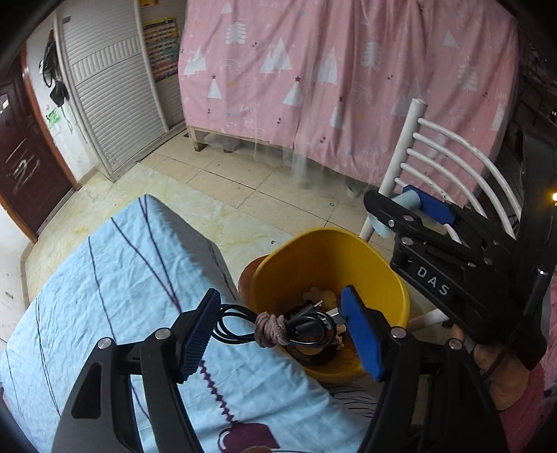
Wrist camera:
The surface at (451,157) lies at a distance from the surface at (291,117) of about 94.2 centimetres.
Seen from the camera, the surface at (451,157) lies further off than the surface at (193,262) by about 6.0 centimetres.
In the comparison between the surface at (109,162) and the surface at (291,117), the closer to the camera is the surface at (291,117).
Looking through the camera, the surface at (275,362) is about 14.5 centimetres away.
